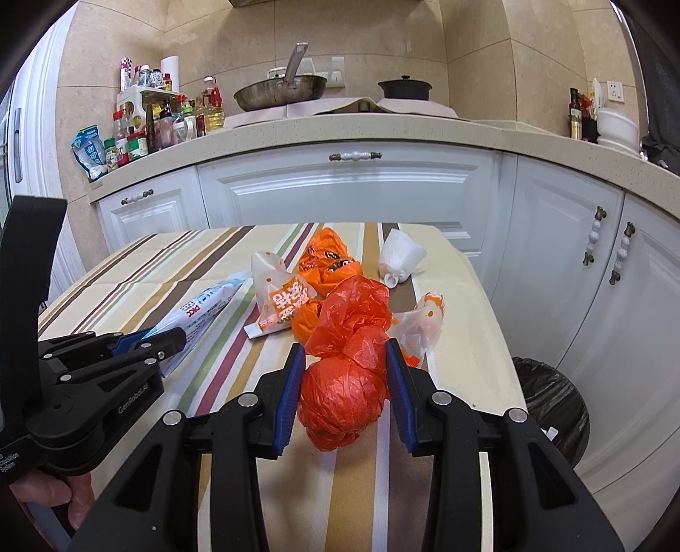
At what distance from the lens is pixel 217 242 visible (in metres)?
0.454

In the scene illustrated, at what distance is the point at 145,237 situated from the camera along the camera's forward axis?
0.554m

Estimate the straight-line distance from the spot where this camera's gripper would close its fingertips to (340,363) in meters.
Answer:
0.023

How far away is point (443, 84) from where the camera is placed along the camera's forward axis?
887 mm

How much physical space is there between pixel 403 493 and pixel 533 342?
636mm

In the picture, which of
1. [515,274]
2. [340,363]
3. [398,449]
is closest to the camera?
[340,363]

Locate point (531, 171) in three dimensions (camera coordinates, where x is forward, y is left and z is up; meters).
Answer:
(0.473, -0.462, 0.281)

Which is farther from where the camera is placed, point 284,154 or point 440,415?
point 284,154

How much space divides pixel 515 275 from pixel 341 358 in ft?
2.292

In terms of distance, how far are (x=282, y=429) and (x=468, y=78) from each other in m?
1.222

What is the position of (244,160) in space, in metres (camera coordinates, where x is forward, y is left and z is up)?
(0.536, 0.236, 0.296)

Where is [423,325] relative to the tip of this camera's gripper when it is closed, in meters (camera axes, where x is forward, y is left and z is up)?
(0.058, -0.059, 0.007)

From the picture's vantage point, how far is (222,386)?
18.1 centimetres

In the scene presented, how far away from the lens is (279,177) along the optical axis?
573mm

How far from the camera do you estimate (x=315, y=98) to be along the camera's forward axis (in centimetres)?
68.4

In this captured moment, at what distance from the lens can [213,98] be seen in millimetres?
671

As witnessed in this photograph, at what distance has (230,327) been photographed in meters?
0.243

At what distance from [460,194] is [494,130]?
0.695 ft

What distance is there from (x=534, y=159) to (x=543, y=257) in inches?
9.50

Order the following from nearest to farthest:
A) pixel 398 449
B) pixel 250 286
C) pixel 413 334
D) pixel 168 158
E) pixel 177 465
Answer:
pixel 177 465 < pixel 398 449 < pixel 413 334 < pixel 250 286 < pixel 168 158

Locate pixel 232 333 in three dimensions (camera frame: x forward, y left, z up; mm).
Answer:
(236, 109, -47)

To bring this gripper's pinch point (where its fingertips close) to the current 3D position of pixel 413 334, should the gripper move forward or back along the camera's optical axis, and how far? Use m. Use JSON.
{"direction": "forward", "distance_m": 0.055}

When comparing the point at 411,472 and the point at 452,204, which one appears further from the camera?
the point at 452,204

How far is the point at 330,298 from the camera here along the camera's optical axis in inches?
5.51

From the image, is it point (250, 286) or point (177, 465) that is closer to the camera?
point (177, 465)

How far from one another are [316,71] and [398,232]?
0.965m

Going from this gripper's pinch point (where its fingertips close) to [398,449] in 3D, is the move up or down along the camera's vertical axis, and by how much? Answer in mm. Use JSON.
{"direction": "down", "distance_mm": 64}
